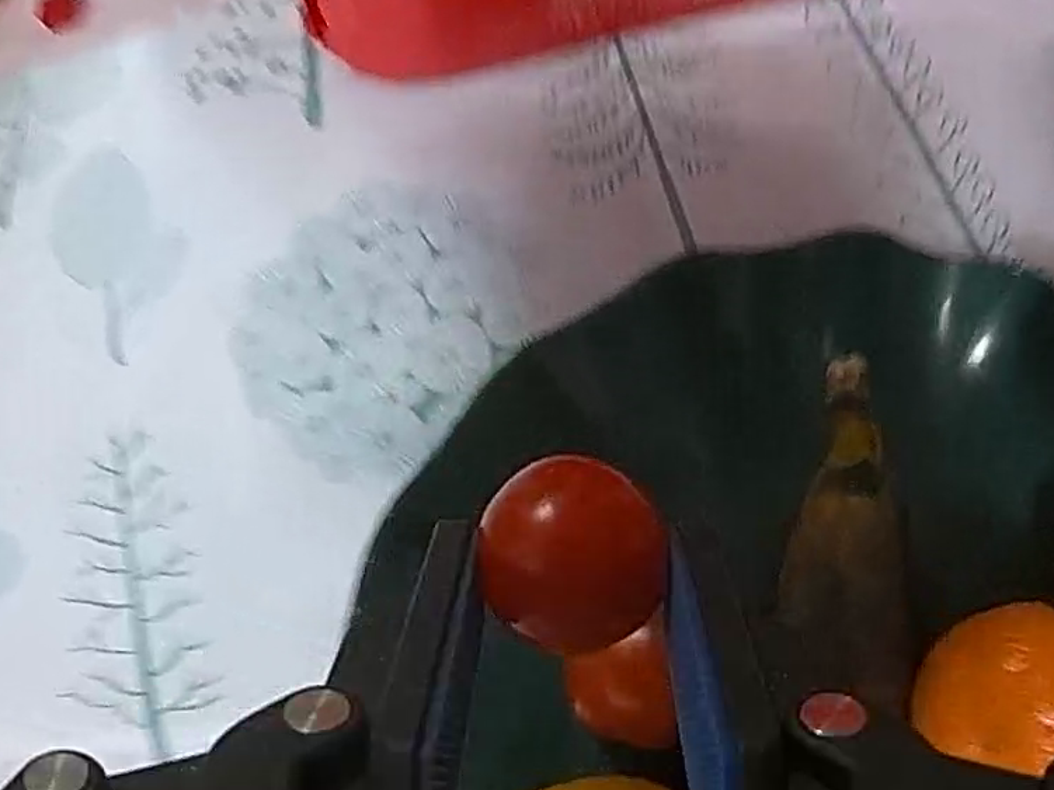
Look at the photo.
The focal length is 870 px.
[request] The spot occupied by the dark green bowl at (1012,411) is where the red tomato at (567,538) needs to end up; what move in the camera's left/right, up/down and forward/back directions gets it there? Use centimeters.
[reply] right 11.6 centimetres, up 0.5 centimetres, forward 9.6 centimetres
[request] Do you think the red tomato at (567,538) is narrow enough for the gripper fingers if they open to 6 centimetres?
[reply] yes
